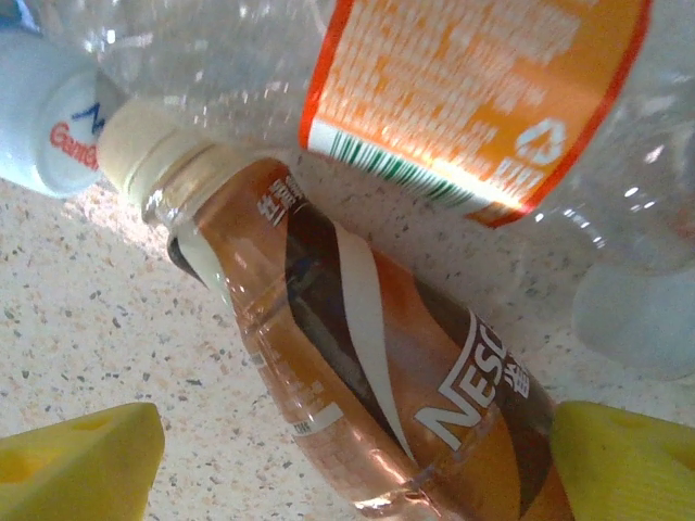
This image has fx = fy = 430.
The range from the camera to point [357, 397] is 81 mm.
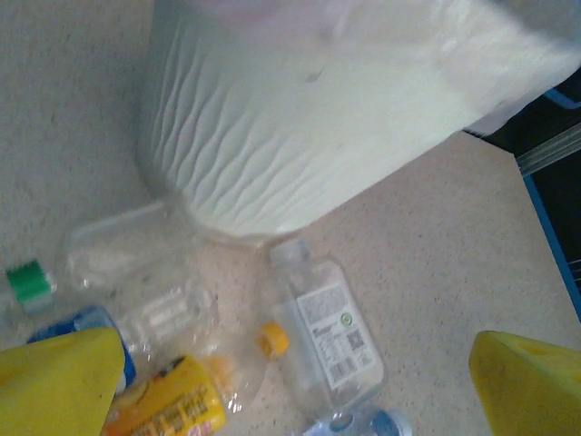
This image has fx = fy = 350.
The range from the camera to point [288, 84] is 177 mm.
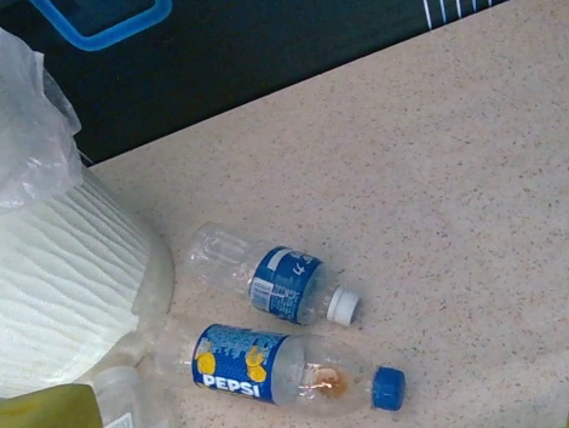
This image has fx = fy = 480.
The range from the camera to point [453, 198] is 440 mm.
